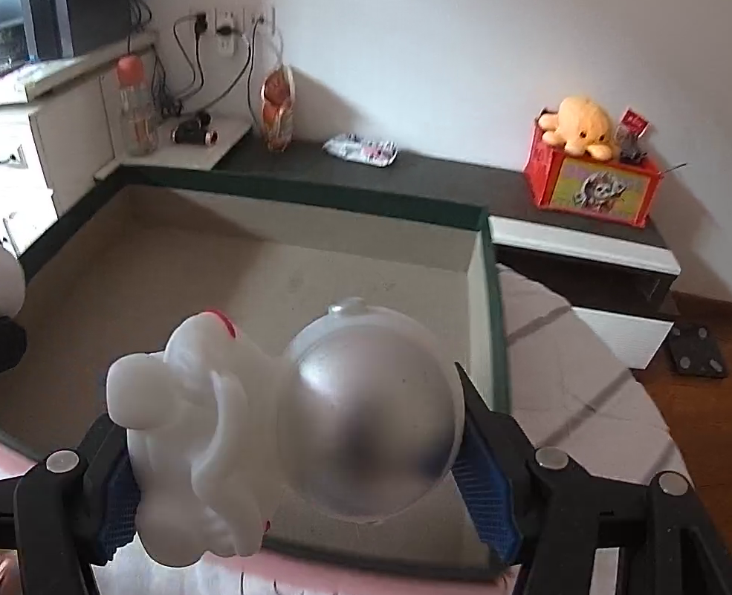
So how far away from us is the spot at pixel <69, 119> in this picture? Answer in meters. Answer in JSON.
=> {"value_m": 0.815}
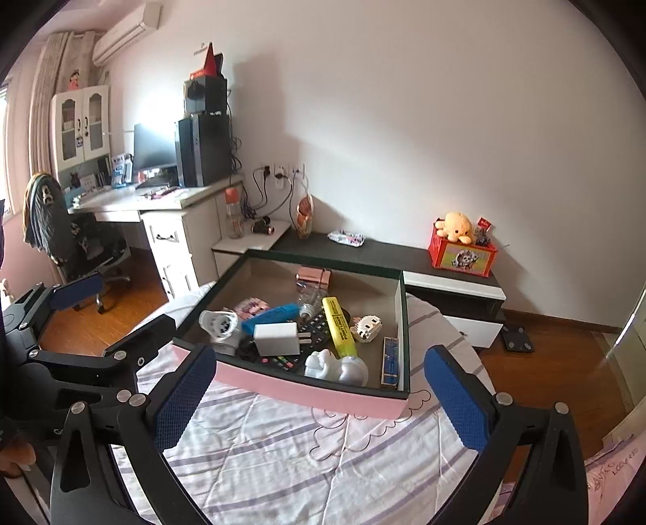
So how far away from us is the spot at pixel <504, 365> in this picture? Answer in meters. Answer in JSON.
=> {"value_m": 1.054}
